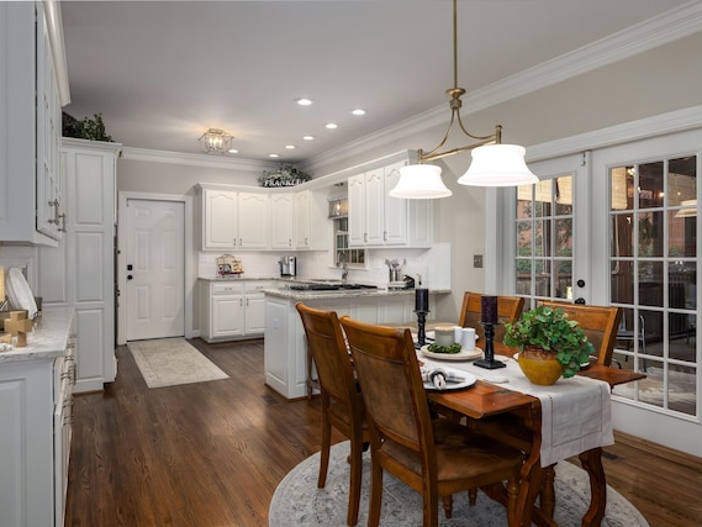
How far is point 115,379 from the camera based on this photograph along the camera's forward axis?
4.59 meters

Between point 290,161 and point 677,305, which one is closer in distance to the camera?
point 677,305

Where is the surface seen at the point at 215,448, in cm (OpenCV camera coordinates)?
(-87, 118, 305)

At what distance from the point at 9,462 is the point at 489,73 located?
3.79 metres

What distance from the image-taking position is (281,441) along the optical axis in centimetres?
316

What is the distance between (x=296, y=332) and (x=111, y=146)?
2.35m

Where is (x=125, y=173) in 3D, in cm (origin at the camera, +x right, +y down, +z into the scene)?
(-304, -121, 644)

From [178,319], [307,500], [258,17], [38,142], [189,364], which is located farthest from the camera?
[178,319]

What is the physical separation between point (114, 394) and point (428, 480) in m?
3.43

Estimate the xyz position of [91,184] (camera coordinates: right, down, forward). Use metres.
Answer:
(-2.27, -0.69, 4.20)

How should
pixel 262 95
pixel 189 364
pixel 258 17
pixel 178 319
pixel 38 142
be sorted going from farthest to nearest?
pixel 178 319, pixel 189 364, pixel 262 95, pixel 258 17, pixel 38 142

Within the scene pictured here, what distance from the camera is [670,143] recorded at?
9.57ft

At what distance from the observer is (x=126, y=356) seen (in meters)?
5.66

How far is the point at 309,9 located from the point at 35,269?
305cm

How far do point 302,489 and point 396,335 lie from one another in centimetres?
134

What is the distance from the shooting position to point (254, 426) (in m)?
3.42

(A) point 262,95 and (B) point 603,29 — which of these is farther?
(A) point 262,95

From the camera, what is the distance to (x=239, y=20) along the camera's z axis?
2.92 metres

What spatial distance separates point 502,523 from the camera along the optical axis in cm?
216

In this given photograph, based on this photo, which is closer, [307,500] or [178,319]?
[307,500]

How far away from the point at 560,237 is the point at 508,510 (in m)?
2.35

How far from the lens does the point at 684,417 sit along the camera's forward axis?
285cm

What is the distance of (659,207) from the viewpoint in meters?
2.99
